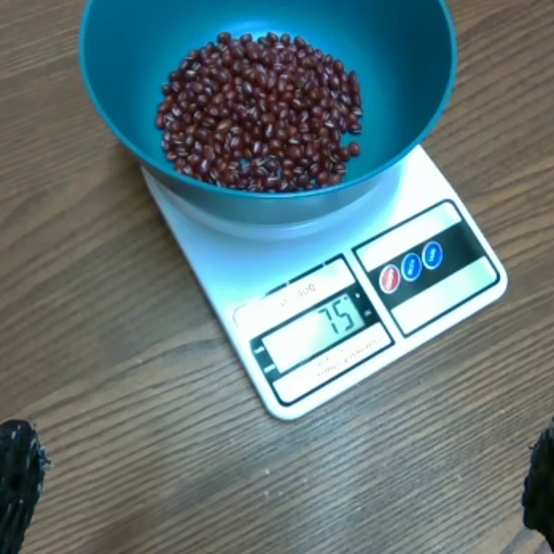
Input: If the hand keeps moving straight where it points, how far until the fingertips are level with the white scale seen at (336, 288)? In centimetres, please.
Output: 17.1 cm.
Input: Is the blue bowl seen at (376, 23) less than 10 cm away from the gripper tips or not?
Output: No.
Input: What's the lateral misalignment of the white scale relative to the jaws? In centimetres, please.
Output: 2.2 cm to the right.
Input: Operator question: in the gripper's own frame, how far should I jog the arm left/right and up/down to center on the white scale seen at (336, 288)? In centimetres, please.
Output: 2.2 cm to the right, 5.8 cm down.
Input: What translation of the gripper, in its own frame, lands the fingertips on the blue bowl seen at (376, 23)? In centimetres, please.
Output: 4.4 cm to the right, 6.9 cm up, 23.8 cm forward.
